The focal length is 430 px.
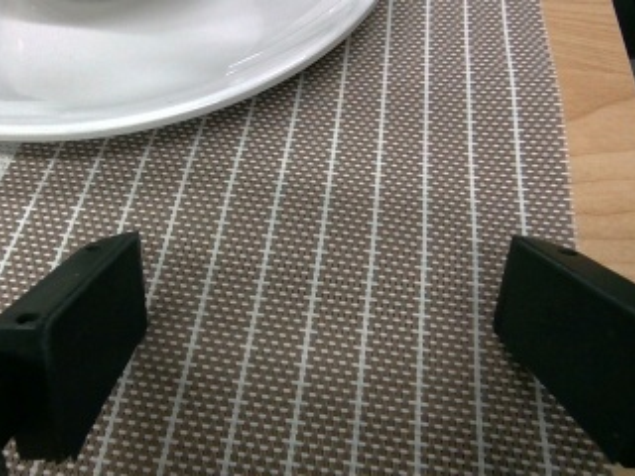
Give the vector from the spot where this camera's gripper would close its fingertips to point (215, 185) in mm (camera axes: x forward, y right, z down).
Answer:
(1, -26, -21)

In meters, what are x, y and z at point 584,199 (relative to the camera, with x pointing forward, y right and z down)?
(0.122, 0.071, -0.010)

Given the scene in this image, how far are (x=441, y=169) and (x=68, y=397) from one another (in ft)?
0.336

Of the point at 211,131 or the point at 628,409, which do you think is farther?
the point at 211,131

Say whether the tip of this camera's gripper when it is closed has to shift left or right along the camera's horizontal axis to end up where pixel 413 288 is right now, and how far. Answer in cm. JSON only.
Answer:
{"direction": "right", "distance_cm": 2.5}

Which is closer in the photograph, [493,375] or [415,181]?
[493,375]

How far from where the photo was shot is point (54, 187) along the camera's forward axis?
0.362 ft

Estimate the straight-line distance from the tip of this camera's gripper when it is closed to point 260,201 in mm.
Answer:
21

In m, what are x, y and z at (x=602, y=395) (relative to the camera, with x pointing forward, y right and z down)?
(0.068, 0.042, 0.024)

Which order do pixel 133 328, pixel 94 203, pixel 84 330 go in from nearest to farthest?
pixel 84 330
pixel 133 328
pixel 94 203

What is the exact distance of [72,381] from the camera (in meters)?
0.061

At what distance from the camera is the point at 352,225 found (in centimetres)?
11.2

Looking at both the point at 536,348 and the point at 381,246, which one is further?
the point at 381,246

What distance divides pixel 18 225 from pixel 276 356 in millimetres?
75

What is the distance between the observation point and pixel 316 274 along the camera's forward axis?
10.5cm

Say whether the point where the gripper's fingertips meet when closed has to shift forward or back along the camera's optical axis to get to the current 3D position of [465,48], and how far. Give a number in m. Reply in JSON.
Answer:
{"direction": "forward", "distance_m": 0.031}

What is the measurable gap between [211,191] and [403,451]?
7.6 centimetres

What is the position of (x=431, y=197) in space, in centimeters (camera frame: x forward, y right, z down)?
(11.7, 3.0, -1.1)

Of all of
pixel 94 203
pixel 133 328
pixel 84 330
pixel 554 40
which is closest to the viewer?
pixel 84 330

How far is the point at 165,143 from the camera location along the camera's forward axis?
4.69 inches

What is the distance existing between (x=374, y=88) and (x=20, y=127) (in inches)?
3.82

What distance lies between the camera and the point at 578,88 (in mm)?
140

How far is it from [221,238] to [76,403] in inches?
2.10

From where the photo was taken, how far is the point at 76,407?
0.204 ft

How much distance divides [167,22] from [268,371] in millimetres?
115

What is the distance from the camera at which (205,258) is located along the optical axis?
10.5 cm

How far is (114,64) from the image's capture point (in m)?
0.127
